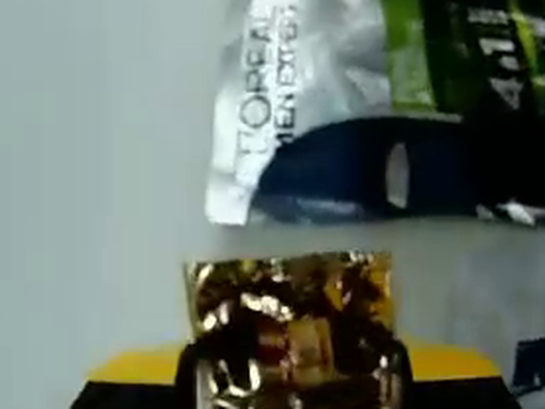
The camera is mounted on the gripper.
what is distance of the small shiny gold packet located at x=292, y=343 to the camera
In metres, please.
0.121 metres.
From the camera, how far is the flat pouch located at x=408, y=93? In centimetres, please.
14.5 centimetres.
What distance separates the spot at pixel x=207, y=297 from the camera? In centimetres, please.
12.6 centimetres.
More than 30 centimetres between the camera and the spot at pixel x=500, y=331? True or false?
False.
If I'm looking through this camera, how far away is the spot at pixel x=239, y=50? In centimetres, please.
15.4 centimetres.
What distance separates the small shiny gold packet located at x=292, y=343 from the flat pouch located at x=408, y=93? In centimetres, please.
9.7 centimetres.
